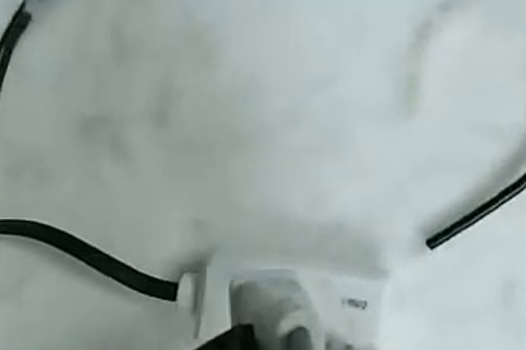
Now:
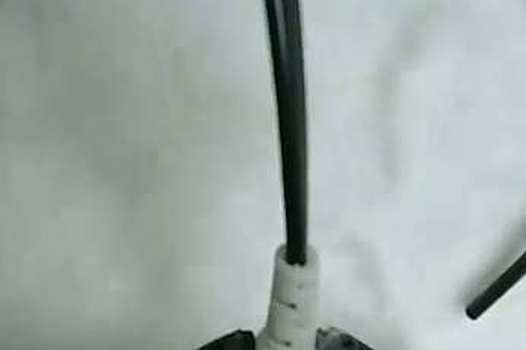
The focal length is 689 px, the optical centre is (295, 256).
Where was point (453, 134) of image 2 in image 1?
[461, 84]
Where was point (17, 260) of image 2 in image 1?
[61, 100]
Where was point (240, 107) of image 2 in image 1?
[297, 18]
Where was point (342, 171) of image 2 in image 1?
[363, 92]
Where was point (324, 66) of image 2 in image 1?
[373, 3]
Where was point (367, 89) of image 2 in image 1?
[401, 29]
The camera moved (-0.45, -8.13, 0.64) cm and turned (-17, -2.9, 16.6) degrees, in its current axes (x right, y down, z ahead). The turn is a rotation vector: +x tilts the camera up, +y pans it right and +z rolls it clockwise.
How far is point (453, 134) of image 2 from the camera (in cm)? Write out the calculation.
Match in image 1: (461, 84)
Lens distortion: small
Corrected for the turn = (461, 84) rotated by (17, 2.9, -16.6) degrees = (427, -215)
Disparity in y = -215 - 134 = -349 px
Pixels from centre = -215 - 256 = -471 px
Depth = (focal length · move down - pixels from centre · move ahead) / disparity = (689 · (-8.13) - (-471) · 0.64) / (-349) = (-5601.57 - (-301.44)) / (-349) = -5300.13 / (-349) = 15.2 cm
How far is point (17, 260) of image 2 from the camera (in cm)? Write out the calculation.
Match in image 1: (61, 100)
Lens distortion: small
Corrected for the turn = (61, 100) rotated by (17, 2.9, -16.6) degrees = (8, -50)
Disparity in y = -50 - 260 = -310 px
Pixels from centre = -50 - 256 = -306 px
Depth = (focal length · move down - pixels from centre · move ahead) / disparity = (689 · (-8.13) - (-306) · 0.64) / (-310) = (-5601.57 - (-195.84)) / (-310) = -5405.73 / (-310) = 17.4 cm
